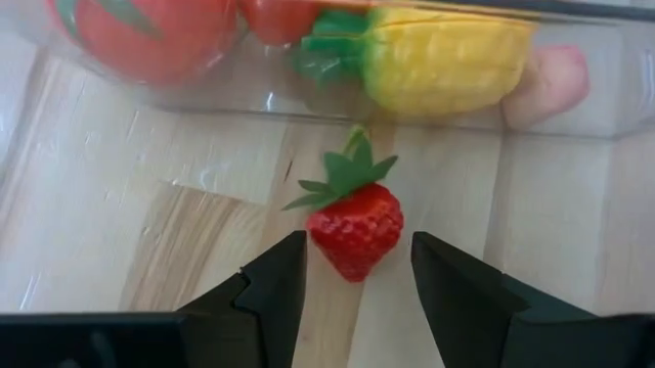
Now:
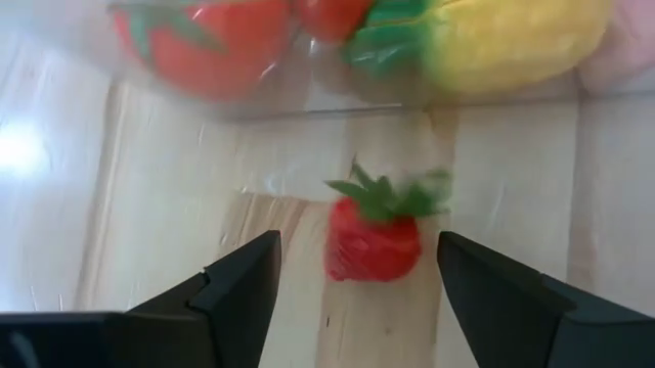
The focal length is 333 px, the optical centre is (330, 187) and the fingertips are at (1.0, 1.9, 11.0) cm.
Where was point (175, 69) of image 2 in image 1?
[107, 47]
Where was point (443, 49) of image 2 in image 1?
[379, 67]
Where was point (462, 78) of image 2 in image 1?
[396, 97]
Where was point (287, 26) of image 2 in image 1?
[236, 21]
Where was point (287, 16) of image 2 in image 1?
[236, 12]
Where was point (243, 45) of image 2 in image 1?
[181, 32]
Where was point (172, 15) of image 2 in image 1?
out of view
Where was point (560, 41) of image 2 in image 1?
[482, 76]
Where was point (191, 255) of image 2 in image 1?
[109, 245]
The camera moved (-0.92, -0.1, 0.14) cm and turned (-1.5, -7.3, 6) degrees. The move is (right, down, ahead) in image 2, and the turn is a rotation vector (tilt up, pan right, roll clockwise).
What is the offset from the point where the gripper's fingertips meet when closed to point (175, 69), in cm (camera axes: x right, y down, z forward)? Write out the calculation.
In image 1: (107, 47)
Lens distortion: small
Without the rotation = (107, 47) rotated by (1.5, 7.3, -6) degrees = (149, 68)
Shift in x = 149 − 175 = -26 px
Pixels from centre = 149 − 330 = -181 px
Depth = (focal length × move right − pixels from centre × move ahead) / shift = (333 × (-0.92) − (-181) × 0.14) / (-26) = (-306.36 − (-25.34)) / (-26) = -281.02 / (-26) = 10.8 cm
Right of the camera = (x − centre x) × depth / focal length = (175 − 330) × 10.8 / 333 = -5.0 cm
Down from the camera = (y − centre y) × depth / focal length = (69 − 187) × 10.8 / 333 = -3.8 cm
Offset = (right, down, depth) − fingertips = (-5.0, -3.8, 10.8) − (1.0, 1.9, 11.0) = (-6.0, -5.7, -0.2) cm
Between the fingers? no
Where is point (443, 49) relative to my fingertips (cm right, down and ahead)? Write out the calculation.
In image 1: (379, 67)
Lens distortion: small
Without the rotation = (379, 67) rotated by (1.5, 7.3, -6) degrees = (410, 47)
Shift in x = 410 − 443 = -33 px
Pixels from centre = 410 − 330 = 80 px
Depth = (focal length × move right − pixels from centre × move ahead) / shift = (333 × (-0.92) − 80 × 0.14) / (-33) = (-306.36 − 11.2) / (-33) = -317.56 / (-33) = 9.6 cm
Right of the camera = (x − centre x) × depth / focal length = (443 − 330) × 9.6 / 333 = 3.3 cm
Down from the camera = (y − centre y) × depth / focal length = (49 − 187) × 9.6 / 333 = -4.0 cm
Offset = (right, down, depth) − fingertips = (3.3, -4.0, 9.6) − (1.0, 1.9, 11.0) = (2.3, -5.9, -1.4) cm
Between the fingers? no
